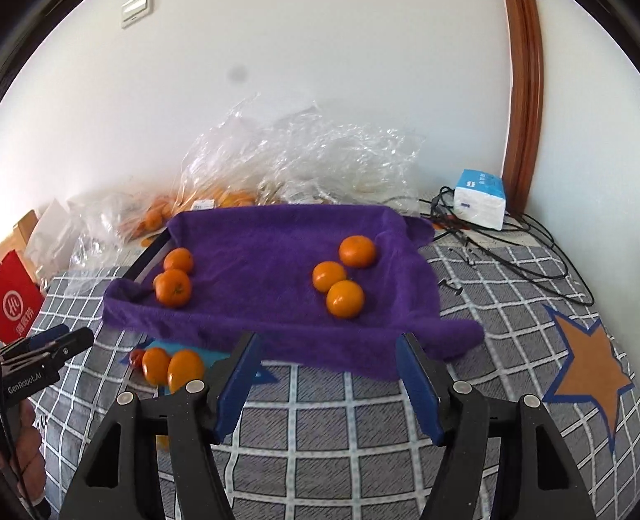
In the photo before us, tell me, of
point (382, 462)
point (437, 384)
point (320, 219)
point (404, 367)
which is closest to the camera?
point (437, 384)

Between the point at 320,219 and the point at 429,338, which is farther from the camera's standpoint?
the point at 320,219

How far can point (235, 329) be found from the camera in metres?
0.191

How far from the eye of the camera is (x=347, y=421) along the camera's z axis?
154mm

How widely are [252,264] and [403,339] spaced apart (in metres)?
0.234

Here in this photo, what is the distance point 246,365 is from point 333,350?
10.6 centimetres

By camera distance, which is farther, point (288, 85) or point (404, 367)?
point (288, 85)

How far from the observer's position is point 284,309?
9.52 inches

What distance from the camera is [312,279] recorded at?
0.253 m

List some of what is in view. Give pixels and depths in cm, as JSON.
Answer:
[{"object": "plastic bags", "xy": [224, 195], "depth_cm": 40.3}, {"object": "mandarin group", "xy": [344, 298], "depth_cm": 21.8}, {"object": "big-orange group", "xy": [173, 287], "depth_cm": 23.2}]

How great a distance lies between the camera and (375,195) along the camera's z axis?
1.340 feet

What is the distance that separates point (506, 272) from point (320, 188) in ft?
0.954

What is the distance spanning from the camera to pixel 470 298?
230mm

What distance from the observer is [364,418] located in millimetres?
155

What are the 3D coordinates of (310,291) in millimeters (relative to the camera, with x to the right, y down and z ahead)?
(-9, 31, 258)

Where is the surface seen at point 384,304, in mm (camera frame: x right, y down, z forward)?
(60, 41, 230)

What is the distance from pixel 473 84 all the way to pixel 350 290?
1.618 ft

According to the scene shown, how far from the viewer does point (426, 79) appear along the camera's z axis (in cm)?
36.3
